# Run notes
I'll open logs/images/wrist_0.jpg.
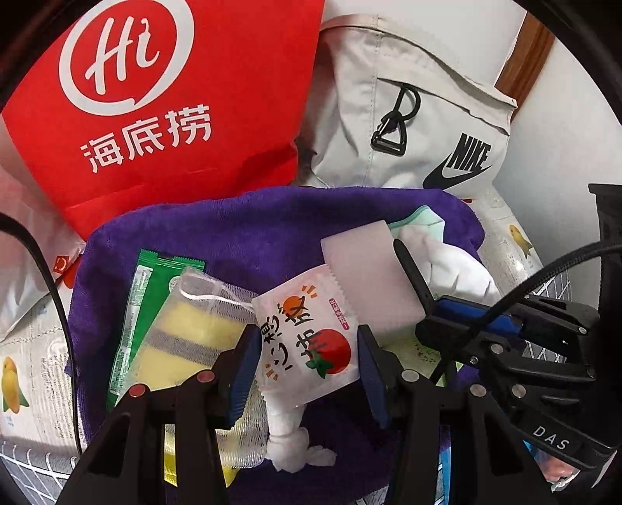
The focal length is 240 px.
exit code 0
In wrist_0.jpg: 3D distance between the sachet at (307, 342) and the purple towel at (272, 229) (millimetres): 102
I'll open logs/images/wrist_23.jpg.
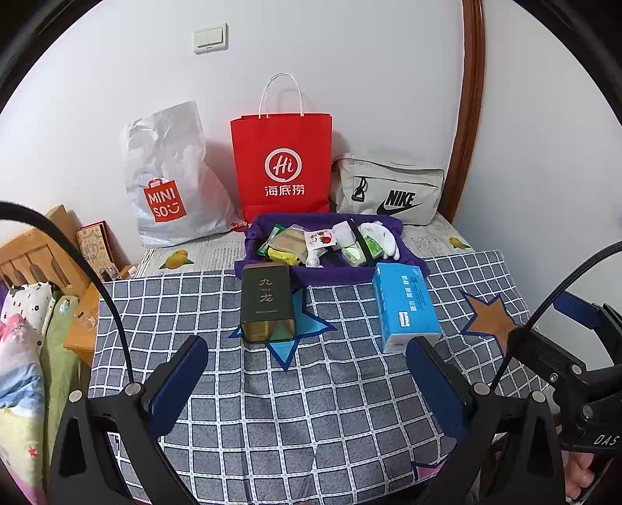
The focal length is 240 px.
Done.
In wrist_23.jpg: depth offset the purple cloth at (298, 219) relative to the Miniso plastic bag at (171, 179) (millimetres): 178
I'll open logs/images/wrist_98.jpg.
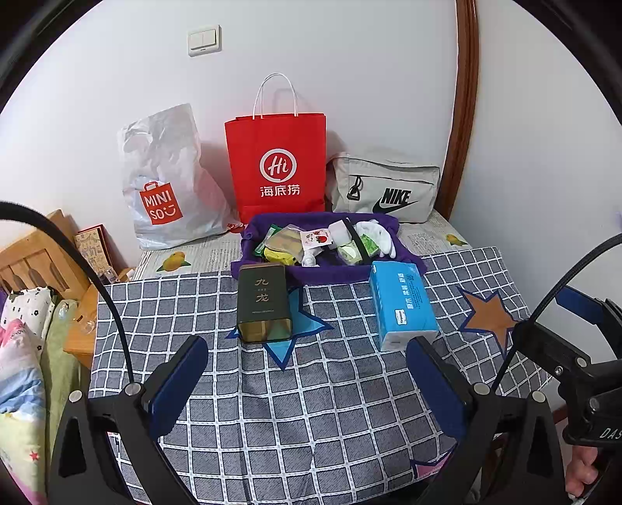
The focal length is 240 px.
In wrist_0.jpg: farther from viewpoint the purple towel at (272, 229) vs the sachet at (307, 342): purple towel
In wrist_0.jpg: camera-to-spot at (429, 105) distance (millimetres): 151
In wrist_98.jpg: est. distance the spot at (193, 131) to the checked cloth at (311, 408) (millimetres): 547
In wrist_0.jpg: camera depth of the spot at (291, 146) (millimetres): 163
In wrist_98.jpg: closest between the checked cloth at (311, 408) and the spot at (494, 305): checked cloth at (311, 408)
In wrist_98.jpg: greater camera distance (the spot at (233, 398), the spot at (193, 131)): spot at (193, 131)
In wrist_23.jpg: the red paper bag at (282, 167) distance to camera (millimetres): 520
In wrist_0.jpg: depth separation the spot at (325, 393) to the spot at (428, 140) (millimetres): 64
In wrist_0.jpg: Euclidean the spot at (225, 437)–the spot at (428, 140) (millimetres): 264
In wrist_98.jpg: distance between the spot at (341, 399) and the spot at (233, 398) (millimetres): 148
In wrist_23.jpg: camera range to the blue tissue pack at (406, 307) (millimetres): 342
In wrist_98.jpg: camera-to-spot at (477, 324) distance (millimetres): 368
